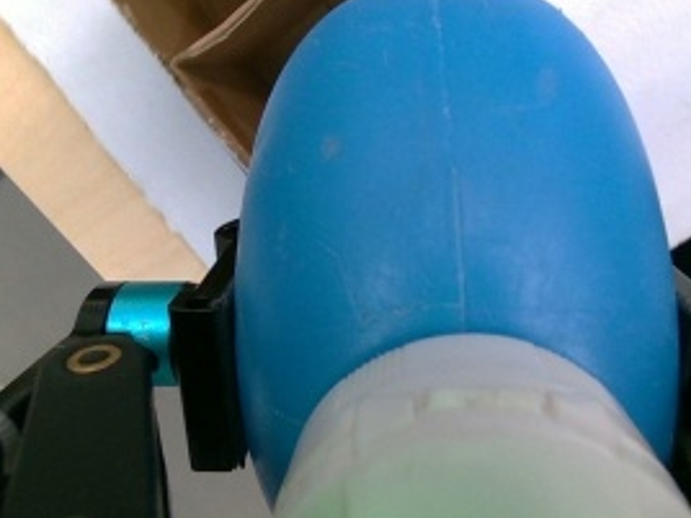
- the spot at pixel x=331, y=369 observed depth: 7.2 cm
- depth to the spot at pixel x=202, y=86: 25.6 cm
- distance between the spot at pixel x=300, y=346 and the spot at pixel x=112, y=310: 3.3 cm
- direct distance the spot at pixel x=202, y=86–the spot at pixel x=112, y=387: 21.2 cm
